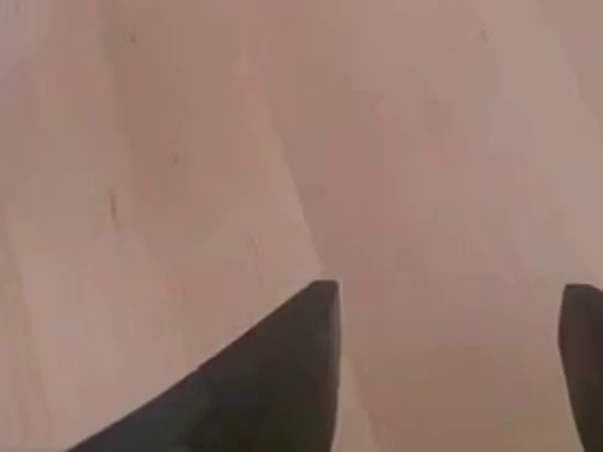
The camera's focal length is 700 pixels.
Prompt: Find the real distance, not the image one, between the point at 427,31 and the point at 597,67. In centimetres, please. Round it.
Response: 6

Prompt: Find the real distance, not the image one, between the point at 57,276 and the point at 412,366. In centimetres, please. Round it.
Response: 12

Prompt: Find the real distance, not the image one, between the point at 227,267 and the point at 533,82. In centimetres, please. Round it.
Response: 11

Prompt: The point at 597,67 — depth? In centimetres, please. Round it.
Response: 21

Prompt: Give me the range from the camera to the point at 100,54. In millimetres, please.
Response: 246

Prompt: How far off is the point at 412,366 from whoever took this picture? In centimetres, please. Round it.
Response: 20

